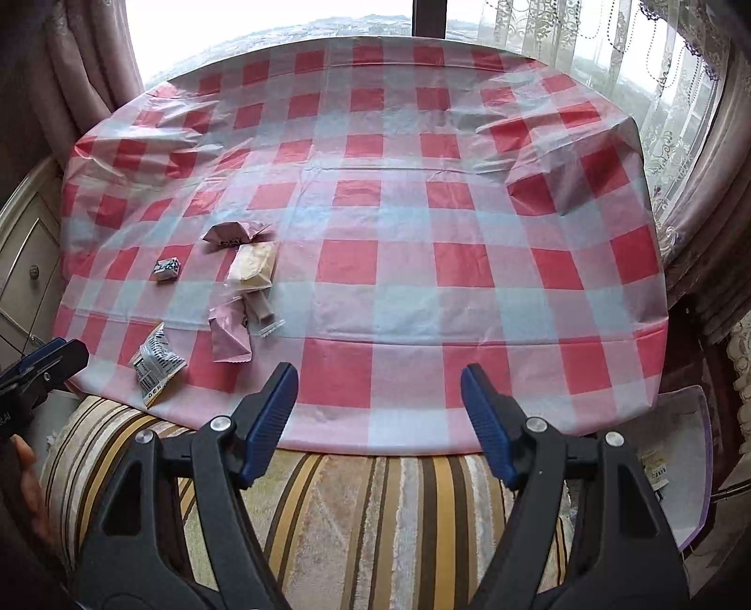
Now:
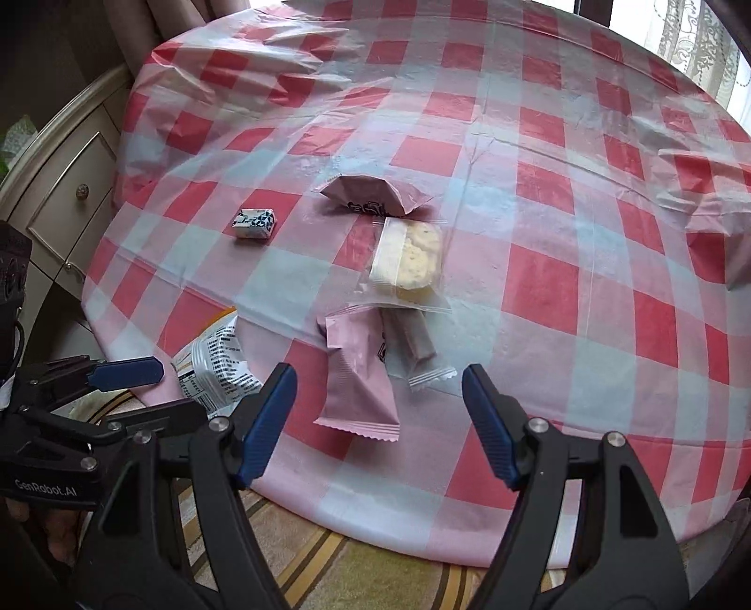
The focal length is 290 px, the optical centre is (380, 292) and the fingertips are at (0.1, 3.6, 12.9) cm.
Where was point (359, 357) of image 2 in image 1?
[226, 321]
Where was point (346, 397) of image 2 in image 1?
[221, 344]
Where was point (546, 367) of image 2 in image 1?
[350, 308]
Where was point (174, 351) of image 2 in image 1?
[129, 360]
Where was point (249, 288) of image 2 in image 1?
[169, 309]
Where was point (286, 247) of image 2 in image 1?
[188, 279]
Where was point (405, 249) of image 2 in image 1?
[248, 260]
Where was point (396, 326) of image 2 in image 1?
[249, 305]
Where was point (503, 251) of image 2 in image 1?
[317, 245]
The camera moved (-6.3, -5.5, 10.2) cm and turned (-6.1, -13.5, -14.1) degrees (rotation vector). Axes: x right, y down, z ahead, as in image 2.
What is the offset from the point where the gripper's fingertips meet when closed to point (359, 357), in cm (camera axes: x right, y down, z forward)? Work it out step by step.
In image 1: (226, 321)
Lens distortion: large, but it has little effect on this depth
With the camera's turn undone = (226, 321) rotated by (6.1, 13.5, 14.1) degrees = (306, 262)
Parallax in y = 262 - 357 = -95 px
Pixels from centre = 262 - 292 = -30 px
Depth = (focal length · move down - pixels from centre · move ahead) / parallax = (290 · (-5.5) - (-30) · 10.2) / (-95) = (-1595 - (-306)) / (-95) = -1289 / (-95) = 13.6 cm
Right of the camera = (x - centre x) · depth / focal length = (359 - 380) · 13.6 / 290 = -1.0 cm
Down from the camera = (y - centre y) · depth / focal length = (357 - 292) · 13.6 / 290 = 3.0 cm
Offset = (right, down, depth) - fingertips = (-1.0, 3.0, 13.6) - (0.1, 3.6, 12.9) = (-1.1, -0.6, 0.7) cm
Between the fingers? maybe
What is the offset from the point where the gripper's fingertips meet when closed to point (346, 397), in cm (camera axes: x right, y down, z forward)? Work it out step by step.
In image 1: (221, 344)
Lens distortion: large, but it has little effect on this depth
With the camera's turn undone = (221, 344) rotated by (6.1, 13.5, 14.1) degrees = (298, 281)
Parallax in y = 281 - 397 = -116 px
Pixels from centre = 281 - 292 = -11 px
Depth = (focal length · move down - pixels from centre · move ahead) / parallax = (290 · (-5.5) - (-11) · 10.2) / (-116) = (-1595 - (-112.2)) / (-116) = -1482.8 / (-116) = 12.8 cm
Right of the camera ≈ -1.6 cm
Down from the camera ≈ 4.9 cm
Offset = (right, down, depth) - fingertips = (-1.6, 4.9, 12.8) - (0.1, 3.6, 12.9) = (-1.7, 1.3, -0.1) cm
Between the fingers? maybe
